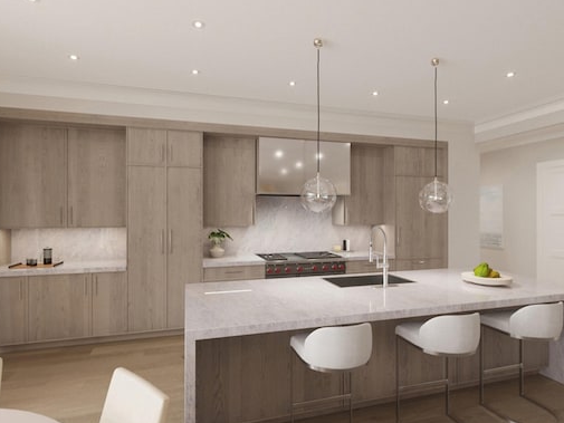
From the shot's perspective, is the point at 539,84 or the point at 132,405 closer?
the point at 132,405

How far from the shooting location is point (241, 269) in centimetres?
415

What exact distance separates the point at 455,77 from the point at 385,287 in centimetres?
220

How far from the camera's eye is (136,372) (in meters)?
3.11

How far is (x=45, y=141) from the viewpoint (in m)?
3.83

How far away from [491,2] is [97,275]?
13.5 feet

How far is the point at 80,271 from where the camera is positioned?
3691 mm

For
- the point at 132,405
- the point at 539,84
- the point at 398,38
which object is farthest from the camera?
the point at 539,84

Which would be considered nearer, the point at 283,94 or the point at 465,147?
the point at 283,94

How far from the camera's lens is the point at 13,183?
373cm

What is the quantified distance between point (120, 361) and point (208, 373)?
169 centimetres

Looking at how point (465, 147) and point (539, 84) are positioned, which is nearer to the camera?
point (539, 84)

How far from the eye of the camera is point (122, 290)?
12.6 feet

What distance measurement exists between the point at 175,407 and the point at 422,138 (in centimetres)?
439

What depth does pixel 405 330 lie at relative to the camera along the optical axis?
7.69 ft

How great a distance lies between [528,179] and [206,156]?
209 inches

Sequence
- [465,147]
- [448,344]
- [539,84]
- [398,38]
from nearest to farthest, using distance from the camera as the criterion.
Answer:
[448,344] → [398,38] → [539,84] → [465,147]

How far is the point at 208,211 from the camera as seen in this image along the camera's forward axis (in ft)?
14.3

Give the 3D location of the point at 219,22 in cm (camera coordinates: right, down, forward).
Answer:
(-43, -129, 243)

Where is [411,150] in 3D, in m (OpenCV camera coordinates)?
(1.79, -0.85, 4.94)

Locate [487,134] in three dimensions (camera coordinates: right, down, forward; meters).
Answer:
(2.90, -1.09, 5.04)

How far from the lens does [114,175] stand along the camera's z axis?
4.08 meters

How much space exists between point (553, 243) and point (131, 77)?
6.33 metres
